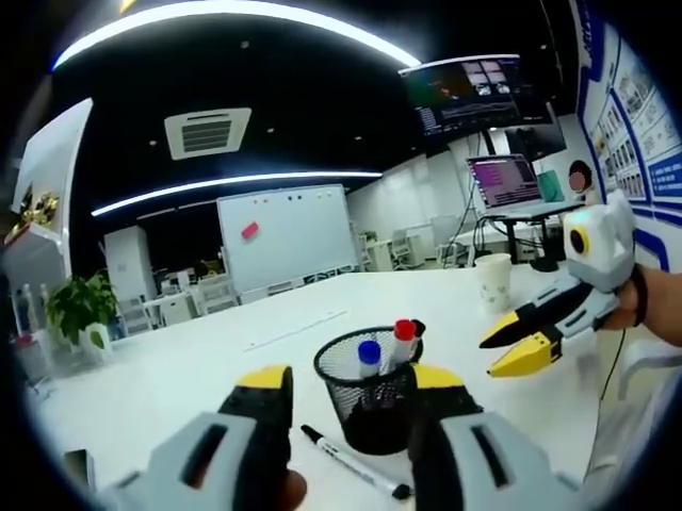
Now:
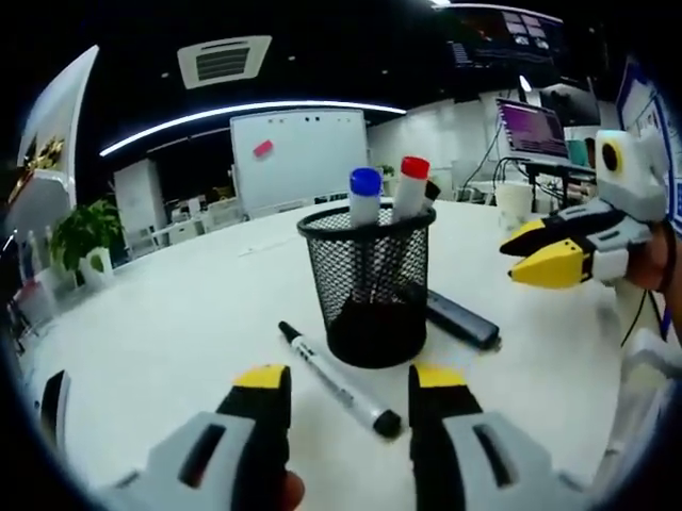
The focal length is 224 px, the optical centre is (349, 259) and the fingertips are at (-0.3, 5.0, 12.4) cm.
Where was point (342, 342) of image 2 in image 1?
[356, 436]
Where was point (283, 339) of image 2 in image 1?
[308, 439]
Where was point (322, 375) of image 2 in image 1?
[347, 465]
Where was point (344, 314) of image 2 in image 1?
[355, 415]
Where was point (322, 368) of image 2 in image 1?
[346, 461]
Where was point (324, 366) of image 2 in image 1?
[348, 459]
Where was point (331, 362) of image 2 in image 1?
[353, 455]
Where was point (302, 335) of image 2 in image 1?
[324, 437]
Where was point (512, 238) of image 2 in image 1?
[489, 335]
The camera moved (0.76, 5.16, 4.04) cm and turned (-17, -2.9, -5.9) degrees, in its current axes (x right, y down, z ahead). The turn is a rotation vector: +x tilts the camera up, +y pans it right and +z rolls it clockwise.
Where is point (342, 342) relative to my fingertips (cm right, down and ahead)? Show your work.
In image 1: (356, 436)
Lens distortion: too large to triangulate
Depth by eye ≈ 14.4 cm
Right of the camera ≈ -0.5 cm
Down from the camera ≈ 5.6 cm
Offset = (right, down, depth) − fingertips = (-0.5, 5.6, 14.4) − (-0.3, 5.0, 12.4) = (-0.2, 0.6, 2.0) cm
If I closed now, would that point be between the fingertips? no
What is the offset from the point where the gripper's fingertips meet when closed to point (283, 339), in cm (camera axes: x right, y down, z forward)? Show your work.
In image 1: (308, 439)
Lens distortion: too large to triangulate
Depth by eye ≈ 18.2 cm
Right of the camera ≈ -5.7 cm
Down from the camera ≈ 7.0 cm
Offset = (right, down, depth) − fingertips = (-5.7, 7.0, 18.2) − (-0.3, 5.0, 12.4) = (-5.4, 2.0, 5.8) cm
If I closed now, would that point be between the fingertips? no
